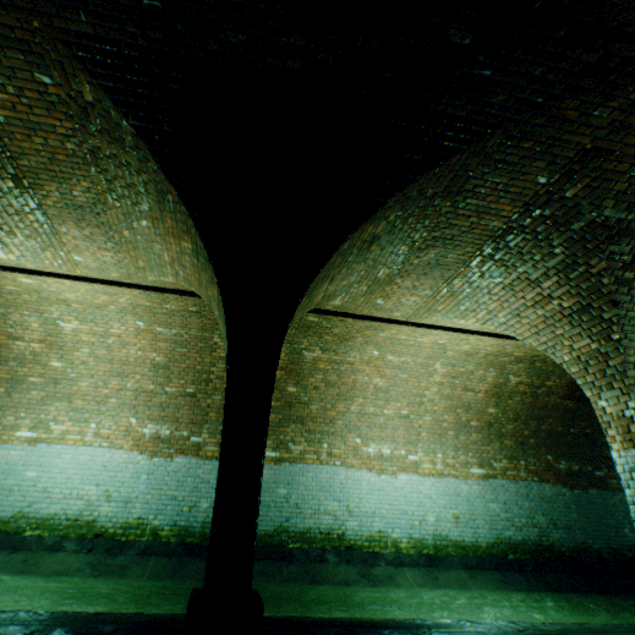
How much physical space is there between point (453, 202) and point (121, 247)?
4.64 m

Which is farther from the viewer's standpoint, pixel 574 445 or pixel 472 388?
pixel 574 445

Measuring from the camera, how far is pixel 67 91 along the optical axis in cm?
357

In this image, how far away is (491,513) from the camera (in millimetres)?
9138

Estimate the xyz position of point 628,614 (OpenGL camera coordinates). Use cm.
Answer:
(575, -554, -738)

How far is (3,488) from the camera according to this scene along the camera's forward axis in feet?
23.3

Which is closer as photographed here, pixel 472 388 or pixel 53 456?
pixel 53 456

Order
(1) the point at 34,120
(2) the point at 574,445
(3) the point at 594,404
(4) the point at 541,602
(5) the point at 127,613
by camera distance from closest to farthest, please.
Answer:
(5) the point at 127,613 → (1) the point at 34,120 → (3) the point at 594,404 → (4) the point at 541,602 → (2) the point at 574,445

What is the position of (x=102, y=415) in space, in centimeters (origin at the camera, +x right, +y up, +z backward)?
(-458, -209, -800)

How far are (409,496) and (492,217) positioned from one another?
6564 millimetres

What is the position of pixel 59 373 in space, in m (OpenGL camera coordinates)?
(-5.44, -1.20, -7.92)

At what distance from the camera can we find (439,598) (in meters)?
6.89

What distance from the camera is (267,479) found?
27.2 ft

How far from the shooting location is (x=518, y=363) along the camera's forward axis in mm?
9240

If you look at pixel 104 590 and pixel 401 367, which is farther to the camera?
pixel 401 367

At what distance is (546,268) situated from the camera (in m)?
5.39

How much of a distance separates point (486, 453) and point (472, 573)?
2.66 meters

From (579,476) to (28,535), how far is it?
12.3 meters

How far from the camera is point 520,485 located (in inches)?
377

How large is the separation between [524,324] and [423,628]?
4.36 meters

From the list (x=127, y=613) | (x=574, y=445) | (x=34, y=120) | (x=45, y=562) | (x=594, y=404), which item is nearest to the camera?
(x=127, y=613)

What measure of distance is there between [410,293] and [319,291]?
207 cm

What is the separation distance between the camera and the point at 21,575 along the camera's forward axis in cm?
602
